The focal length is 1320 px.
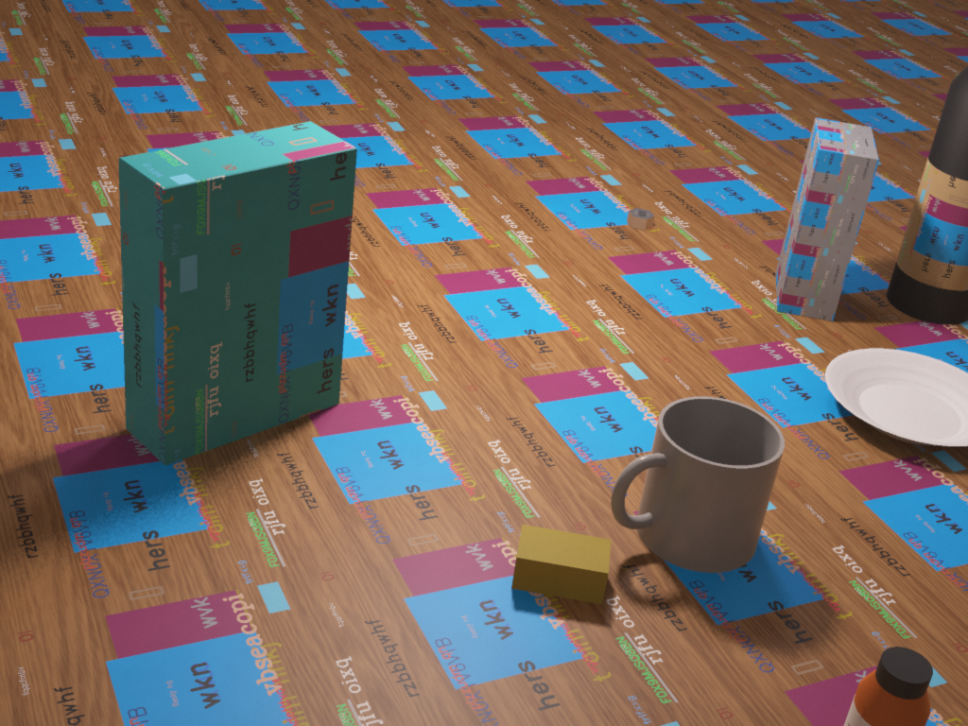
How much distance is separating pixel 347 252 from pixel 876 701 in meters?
0.507

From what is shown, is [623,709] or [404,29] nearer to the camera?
[623,709]

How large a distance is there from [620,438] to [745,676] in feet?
0.909

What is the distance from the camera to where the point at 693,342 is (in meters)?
1.262

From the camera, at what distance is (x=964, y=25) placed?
7.923 ft

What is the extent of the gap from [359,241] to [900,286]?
22.05 inches

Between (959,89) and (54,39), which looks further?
(54,39)

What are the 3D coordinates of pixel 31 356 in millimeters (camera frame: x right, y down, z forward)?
(-378, -5, 1107)

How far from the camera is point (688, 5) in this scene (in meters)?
2.311

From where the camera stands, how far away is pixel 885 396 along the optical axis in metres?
1.208

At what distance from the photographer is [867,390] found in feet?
3.979

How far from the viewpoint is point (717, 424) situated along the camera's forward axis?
1004mm

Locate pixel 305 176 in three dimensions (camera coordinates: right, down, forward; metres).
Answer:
(-0.130, -0.136, 0.962)

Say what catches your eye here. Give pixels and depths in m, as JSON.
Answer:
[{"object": "nut", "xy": [640, 218], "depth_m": 1.466}, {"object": "box", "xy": [233, 285], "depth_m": 0.963}]

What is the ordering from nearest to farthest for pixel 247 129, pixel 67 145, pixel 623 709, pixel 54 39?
1. pixel 623 709
2. pixel 67 145
3. pixel 247 129
4. pixel 54 39

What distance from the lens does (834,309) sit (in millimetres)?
1326

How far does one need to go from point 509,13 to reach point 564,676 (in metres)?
1.494

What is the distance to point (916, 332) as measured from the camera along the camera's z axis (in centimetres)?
133.5
